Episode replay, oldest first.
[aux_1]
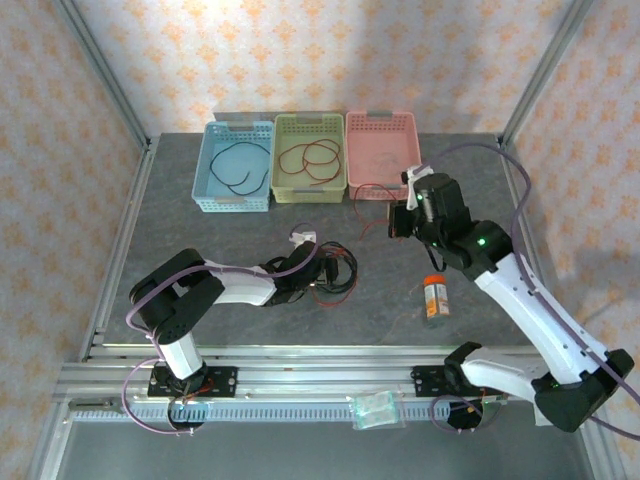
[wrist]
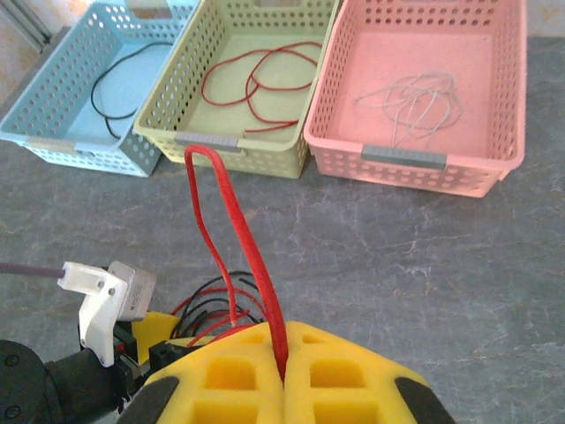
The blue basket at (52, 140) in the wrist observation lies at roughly 43.4 centimetres from the camera.
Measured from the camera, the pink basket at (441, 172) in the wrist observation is 35.2 centimetres away.
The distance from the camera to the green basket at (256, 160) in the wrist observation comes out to 41.6 centimetres.
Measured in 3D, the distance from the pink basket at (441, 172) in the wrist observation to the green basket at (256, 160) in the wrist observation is 20.6 centimetres.
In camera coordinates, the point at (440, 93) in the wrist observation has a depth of 45.7 centimetres.
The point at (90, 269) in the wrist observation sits 27.3 centimetres from the camera.
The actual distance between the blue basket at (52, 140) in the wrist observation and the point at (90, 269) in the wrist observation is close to 25.2 centimetres.
